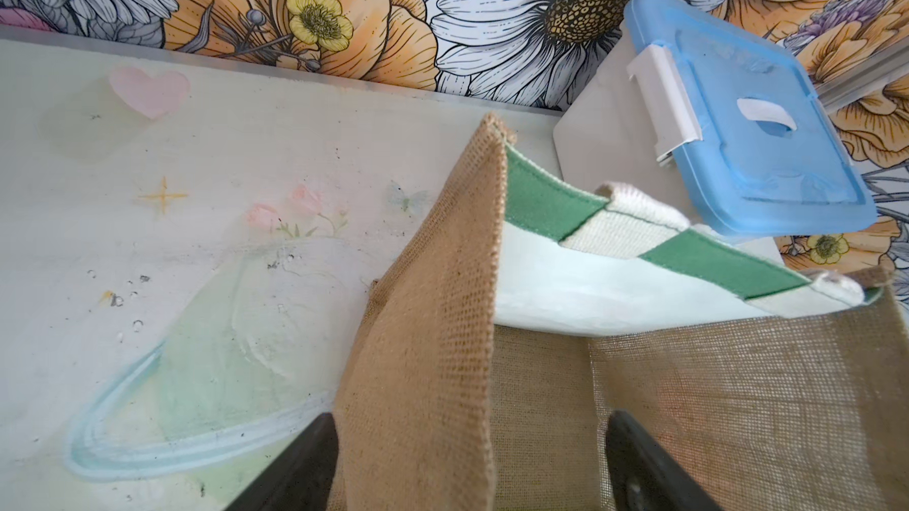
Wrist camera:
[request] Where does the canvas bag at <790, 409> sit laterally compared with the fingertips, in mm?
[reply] Right by 197 millimeters
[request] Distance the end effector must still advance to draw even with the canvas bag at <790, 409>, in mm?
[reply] 85 millimeters
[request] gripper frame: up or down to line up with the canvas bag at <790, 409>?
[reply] Down
